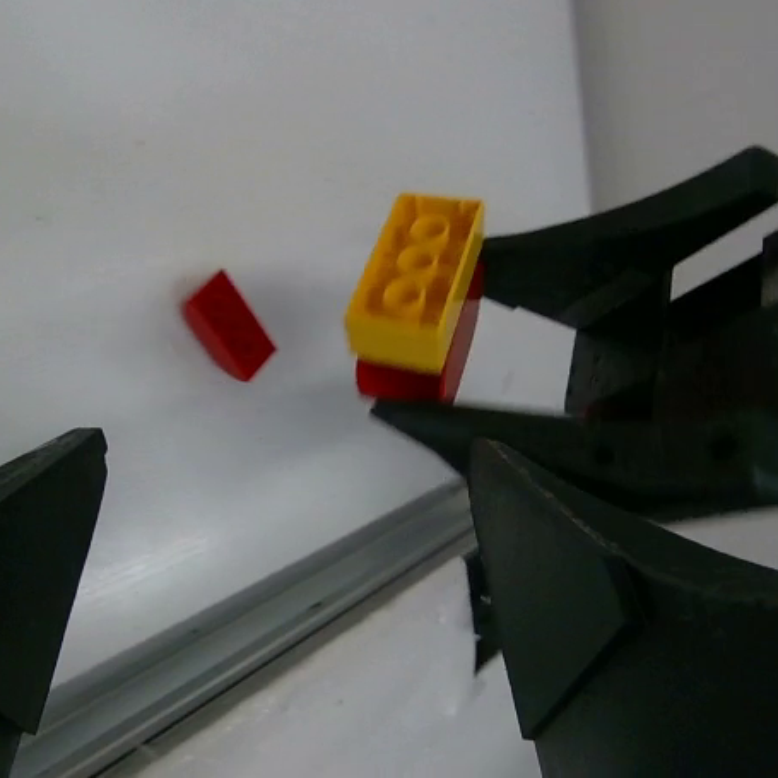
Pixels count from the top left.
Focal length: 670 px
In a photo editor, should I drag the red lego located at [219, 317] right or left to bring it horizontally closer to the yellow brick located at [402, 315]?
right

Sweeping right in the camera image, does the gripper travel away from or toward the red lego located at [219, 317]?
away from

